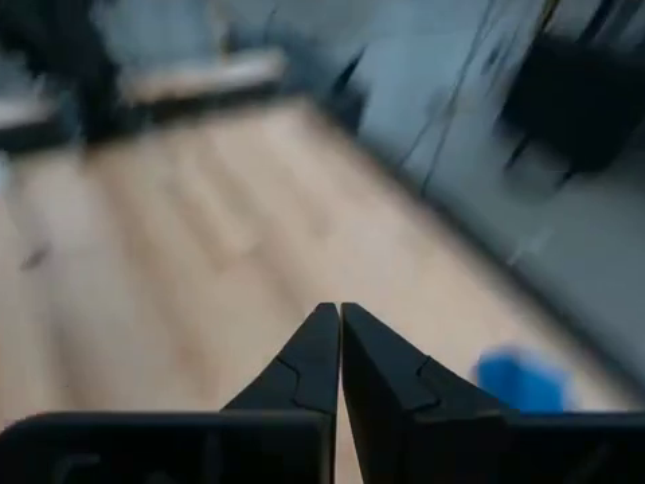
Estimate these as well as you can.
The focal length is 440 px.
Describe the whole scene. A blurry view looks out over a light wooden surface, with dark gripper fingers meeting at the bottom of the photo. A blue object sits near the lower right. Beyond the surface is a grey floor with dark, indistinct objects on it.
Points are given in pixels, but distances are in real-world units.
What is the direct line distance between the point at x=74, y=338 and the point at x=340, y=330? 457 mm
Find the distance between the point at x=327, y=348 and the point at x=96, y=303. 482 mm
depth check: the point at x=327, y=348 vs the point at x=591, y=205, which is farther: the point at x=591, y=205
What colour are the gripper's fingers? Black.
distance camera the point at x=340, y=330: 88 mm
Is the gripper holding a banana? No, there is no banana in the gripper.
